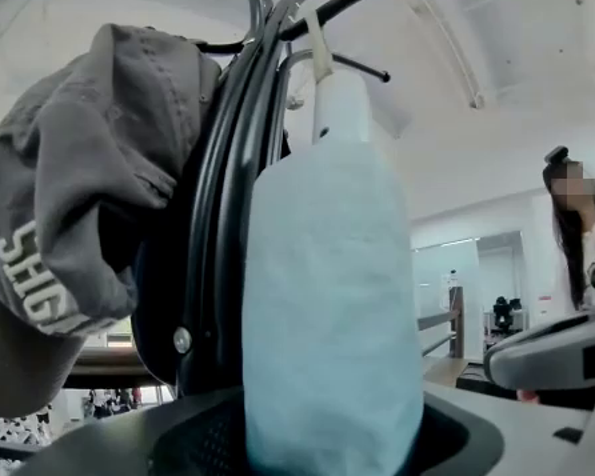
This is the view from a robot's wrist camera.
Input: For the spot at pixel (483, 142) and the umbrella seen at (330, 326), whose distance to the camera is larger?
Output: the spot at pixel (483, 142)
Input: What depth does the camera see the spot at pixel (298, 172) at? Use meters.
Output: 0.084 meters
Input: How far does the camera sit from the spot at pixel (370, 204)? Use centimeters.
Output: 7.4 centimeters
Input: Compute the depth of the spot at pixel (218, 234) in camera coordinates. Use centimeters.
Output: 10.6 centimeters
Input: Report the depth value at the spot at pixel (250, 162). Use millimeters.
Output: 133 millimeters
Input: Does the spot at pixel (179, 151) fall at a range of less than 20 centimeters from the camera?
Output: yes
